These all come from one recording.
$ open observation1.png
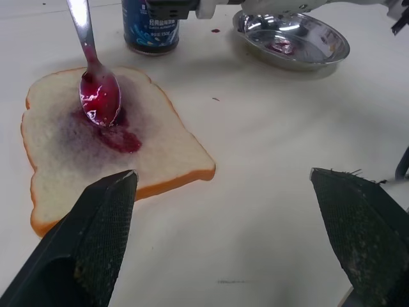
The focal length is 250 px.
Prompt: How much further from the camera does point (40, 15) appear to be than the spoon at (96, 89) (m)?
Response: Point (40, 15) is 0.122 m farther back.

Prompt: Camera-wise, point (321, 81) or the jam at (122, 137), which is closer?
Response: That's the jam at (122, 137).

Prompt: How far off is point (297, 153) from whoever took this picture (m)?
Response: Around 0.206 m.

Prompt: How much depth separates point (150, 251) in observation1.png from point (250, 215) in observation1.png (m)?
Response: By about 0.023 m.

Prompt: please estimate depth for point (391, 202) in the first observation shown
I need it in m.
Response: Maybe 0.066 m.

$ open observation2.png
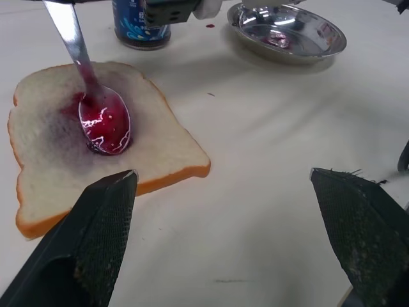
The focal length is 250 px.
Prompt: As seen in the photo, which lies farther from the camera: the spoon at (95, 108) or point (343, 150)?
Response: Point (343, 150) is deeper.

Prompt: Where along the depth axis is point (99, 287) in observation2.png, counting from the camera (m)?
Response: About 0.066 m.

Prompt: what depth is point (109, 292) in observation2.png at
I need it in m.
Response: Estimated at 0.073 m.

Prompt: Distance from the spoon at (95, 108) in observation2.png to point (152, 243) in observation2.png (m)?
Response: roughly 0.084 m

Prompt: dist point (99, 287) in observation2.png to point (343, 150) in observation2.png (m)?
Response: Roughly 0.204 m.

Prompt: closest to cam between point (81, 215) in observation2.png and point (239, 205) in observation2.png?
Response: Point (81, 215) in observation2.png is closer to the camera.

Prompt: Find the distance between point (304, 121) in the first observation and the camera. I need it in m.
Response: Depth: 0.235 m.

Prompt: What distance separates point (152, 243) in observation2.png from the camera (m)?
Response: Depth: 0.136 m.

